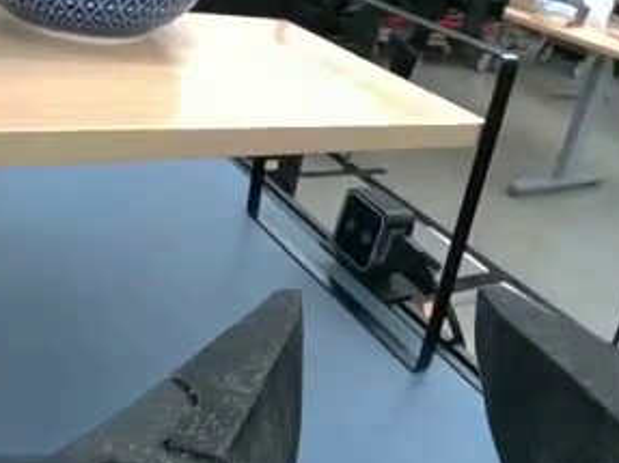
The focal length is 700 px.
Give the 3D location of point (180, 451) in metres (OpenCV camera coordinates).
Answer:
(-0.011, 0.019, 0.060)

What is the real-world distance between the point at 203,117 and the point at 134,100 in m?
0.030

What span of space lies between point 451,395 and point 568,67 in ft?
17.817

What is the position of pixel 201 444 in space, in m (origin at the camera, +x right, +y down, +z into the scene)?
(-0.009, 0.018, 0.061)

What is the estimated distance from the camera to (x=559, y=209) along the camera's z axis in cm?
337.6

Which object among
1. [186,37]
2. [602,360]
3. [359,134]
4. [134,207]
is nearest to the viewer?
[602,360]

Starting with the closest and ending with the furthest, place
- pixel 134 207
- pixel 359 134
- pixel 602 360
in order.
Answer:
1. pixel 602 360
2. pixel 359 134
3. pixel 134 207

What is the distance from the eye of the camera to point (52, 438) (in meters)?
0.311

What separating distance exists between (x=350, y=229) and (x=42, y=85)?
247 millimetres

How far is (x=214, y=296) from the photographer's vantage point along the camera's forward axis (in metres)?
0.444

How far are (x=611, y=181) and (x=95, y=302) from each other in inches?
157.62

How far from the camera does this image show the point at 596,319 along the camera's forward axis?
2.483m

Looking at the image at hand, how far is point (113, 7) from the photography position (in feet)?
1.053

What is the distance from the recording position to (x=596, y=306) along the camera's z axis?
8.425ft

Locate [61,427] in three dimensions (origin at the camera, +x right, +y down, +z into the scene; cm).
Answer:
(-11.0, 8.7, 31.8)

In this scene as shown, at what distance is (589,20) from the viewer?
305.2cm

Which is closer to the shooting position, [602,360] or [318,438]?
[602,360]

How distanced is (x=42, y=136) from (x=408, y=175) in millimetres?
3268

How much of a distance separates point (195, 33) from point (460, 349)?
0.802 feet

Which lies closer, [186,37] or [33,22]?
[33,22]

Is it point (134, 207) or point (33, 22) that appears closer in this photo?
point (33, 22)

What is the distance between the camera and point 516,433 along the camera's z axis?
0.089 m

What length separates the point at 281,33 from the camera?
449 millimetres
